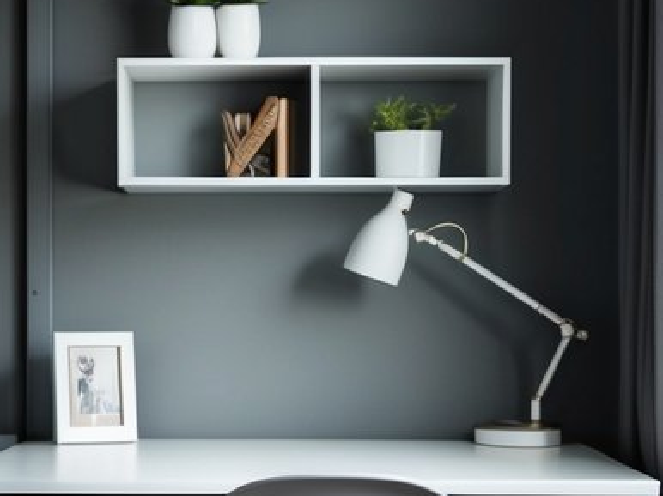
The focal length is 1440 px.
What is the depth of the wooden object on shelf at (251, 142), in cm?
249.0
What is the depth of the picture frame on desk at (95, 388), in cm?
253.1
